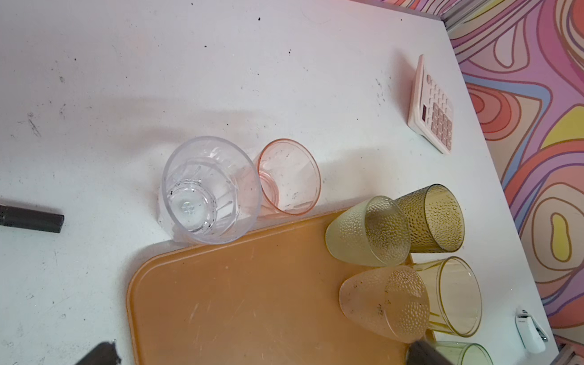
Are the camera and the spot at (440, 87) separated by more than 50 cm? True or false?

true

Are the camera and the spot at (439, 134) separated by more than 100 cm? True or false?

false

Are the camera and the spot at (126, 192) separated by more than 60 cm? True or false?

false

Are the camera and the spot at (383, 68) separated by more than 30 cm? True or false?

true

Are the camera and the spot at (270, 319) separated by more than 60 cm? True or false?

false

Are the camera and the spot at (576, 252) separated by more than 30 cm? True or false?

true

